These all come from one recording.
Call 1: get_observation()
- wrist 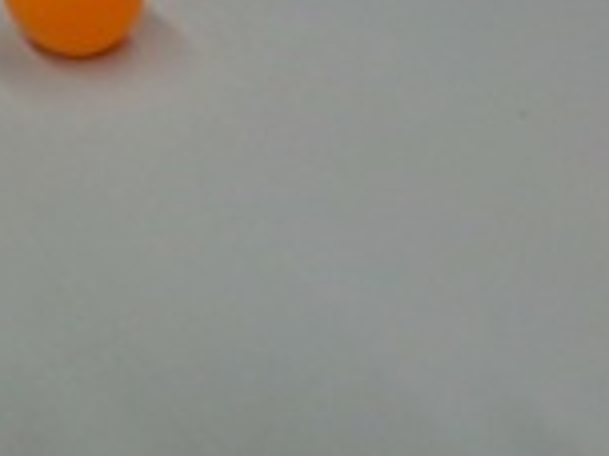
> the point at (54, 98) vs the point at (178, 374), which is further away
The point at (54, 98)
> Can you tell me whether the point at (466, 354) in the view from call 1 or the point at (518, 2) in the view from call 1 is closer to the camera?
The point at (466, 354) in the view from call 1
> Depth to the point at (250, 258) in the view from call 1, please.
20 centimetres
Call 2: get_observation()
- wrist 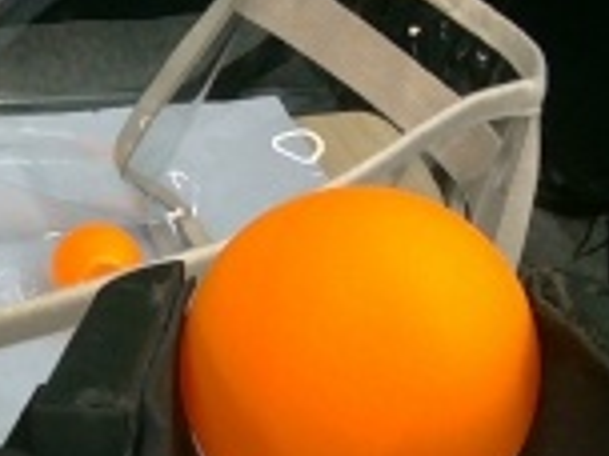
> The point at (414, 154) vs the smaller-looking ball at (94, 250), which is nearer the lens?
The point at (414, 154)
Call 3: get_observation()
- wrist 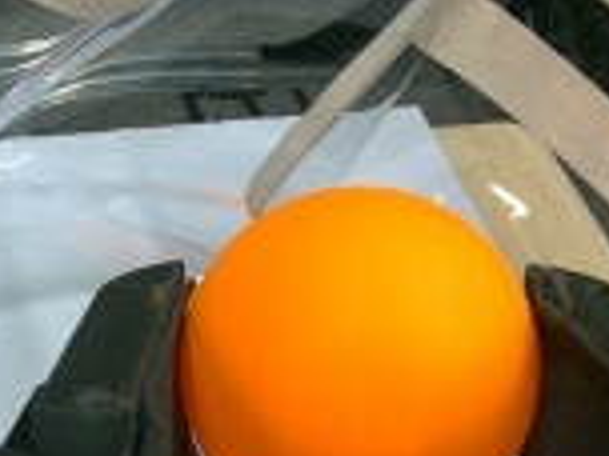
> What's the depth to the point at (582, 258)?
46 centimetres
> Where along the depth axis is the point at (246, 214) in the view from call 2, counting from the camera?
47 centimetres
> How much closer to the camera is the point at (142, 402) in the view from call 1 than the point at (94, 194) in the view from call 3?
21 centimetres
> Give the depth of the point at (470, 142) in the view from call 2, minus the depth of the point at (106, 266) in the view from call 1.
15 centimetres
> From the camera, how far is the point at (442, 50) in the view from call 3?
29 centimetres
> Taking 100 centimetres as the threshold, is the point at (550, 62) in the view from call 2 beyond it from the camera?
Yes
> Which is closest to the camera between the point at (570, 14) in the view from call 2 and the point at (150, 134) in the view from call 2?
The point at (150, 134) in the view from call 2
